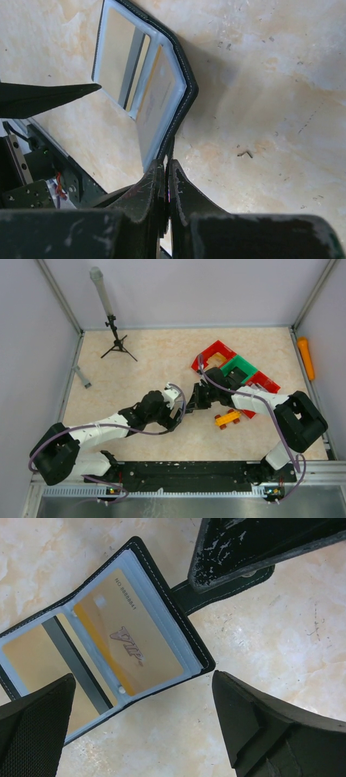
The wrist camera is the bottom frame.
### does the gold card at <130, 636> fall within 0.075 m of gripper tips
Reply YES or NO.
YES.

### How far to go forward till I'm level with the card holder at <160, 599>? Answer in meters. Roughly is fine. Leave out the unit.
0.04

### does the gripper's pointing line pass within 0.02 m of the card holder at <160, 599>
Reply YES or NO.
NO.

